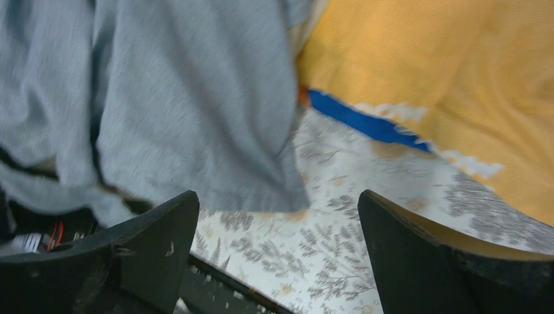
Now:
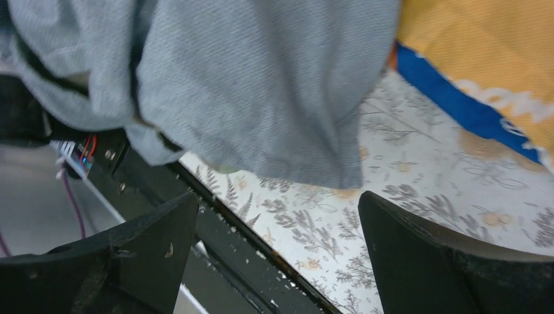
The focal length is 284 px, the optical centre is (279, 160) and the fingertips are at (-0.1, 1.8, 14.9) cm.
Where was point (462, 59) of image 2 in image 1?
[353, 89]
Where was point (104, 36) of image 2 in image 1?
[68, 121]
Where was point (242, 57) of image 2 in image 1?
[179, 116]
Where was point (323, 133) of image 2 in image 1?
[263, 167]
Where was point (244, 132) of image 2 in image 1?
[193, 174]
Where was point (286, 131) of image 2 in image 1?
[228, 168]
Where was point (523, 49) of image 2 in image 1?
[387, 74]
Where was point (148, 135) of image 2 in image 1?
[114, 204]
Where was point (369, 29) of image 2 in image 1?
[276, 80]
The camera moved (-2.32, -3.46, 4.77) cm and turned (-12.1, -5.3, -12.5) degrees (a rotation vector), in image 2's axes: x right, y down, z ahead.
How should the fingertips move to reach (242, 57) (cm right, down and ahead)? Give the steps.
Same point in image 1: (179, 116)
Lens distortion: small
Corrected for the turn = (179, 116) rotated by (12.1, 5.3, 12.5) degrees = (221, 35)
Parallax in y = 35 − 57 = -22 px
Pixels from centre = 35 − 160 = -125 px
Depth = (focal length × move down − pixels from centre × move ahead) / parallax = (284 × (-3.46) − (-125) × 4.77) / (-22) = (-982.64 − (-596.25)) / (-22) = -386.39 / (-22) = 17.6 cm
Right of the camera = (x − centre x) × depth / focal length = (242 − 279) × 17.6 / 284 = -2.3 cm
Down from the camera = (y − centre y) × depth / focal length = (57 − 160) × 17.6 / 284 = -6.4 cm
Offset = (right, down, depth) − fingertips = (-2.3, -6.4, 17.6) − (-0.1, 1.8, 14.9) = (-2.2, -8.2, 2.7) cm
Between the fingers? no
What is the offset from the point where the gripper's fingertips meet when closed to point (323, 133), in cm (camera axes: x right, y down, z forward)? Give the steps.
Same point in image 1: (263, 167)
Lens distortion: small
Corrected for the turn = (263, 167) rotated by (12.1, 5.3, 12.5) degrees = (295, 106)
Parallax in x = 295 − 323 = -28 px
Pixels from centre = 295 − 279 = 16 px
Depth = (focal length × move right − pixels from centre × move ahead) / parallax = (284 × (-2.32) − 16 × 4.77) / (-28) = (-658.88 − 76.32) / (-28) = -735.2 / (-28) = 26.3 cm
Right of the camera = (x − centre x) × depth / focal length = (323 − 279) × 26.3 / 284 = 4.1 cm
Down from the camera = (y − centre y) × depth / focal length = (133 − 160) × 26.3 / 284 = -2.5 cm
Offset = (right, down, depth) − fingertips = (4.1, -2.5, 26.3) − (-0.1, 1.8, 14.9) = (4.2, -4.3, 11.4) cm
Between the fingers? no
